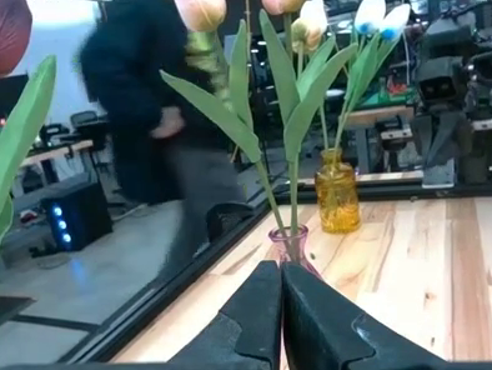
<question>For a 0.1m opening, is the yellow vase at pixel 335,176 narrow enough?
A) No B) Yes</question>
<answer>B) Yes</answer>
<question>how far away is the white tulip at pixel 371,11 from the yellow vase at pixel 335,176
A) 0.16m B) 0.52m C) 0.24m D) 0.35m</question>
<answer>C) 0.24m</answer>
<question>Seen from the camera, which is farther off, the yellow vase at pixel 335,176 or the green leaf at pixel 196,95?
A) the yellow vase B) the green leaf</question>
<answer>A) the yellow vase</answer>
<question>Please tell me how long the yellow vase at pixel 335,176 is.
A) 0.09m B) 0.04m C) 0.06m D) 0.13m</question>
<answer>D) 0.13m</answer>
